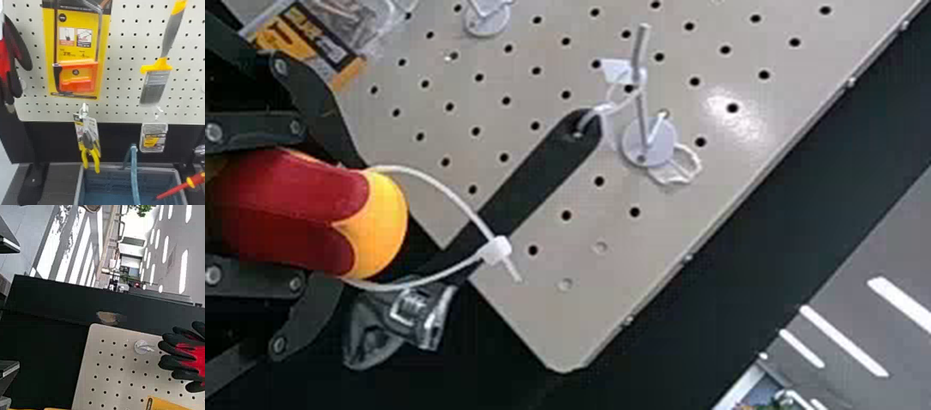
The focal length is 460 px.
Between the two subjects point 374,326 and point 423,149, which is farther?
point 423,149

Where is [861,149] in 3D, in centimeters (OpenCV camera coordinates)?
(18.9, -3.6, 29.8)

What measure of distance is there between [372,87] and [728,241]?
27.3 cm

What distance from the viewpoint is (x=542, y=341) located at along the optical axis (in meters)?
0.27

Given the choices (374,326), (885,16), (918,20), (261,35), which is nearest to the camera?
(374,326)

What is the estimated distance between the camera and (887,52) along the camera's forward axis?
1.012 ft

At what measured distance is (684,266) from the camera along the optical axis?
29.7 centimetres

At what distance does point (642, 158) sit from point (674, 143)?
21 mm

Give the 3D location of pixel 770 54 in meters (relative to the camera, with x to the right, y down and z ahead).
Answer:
(0.125, -0.094, 0.285)

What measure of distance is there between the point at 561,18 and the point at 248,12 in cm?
27.6

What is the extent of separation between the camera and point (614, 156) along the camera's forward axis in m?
0.29

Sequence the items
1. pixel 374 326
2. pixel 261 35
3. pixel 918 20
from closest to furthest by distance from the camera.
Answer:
pixel 374 326, pixel 261 35, pixel 918 20

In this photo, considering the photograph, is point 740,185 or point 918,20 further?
point 918,20

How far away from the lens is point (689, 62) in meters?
0.29

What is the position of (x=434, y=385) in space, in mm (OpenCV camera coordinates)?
(-85, 114, 291)

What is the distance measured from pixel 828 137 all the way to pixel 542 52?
0.20 m

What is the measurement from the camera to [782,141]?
0.884 feet

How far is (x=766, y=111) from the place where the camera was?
276 mm

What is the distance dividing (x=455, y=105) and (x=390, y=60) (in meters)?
0.07

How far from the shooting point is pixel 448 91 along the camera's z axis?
32.2 cm

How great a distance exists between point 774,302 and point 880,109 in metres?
0.15

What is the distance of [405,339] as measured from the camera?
0.612 ft

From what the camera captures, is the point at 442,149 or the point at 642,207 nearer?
the point at 642,207
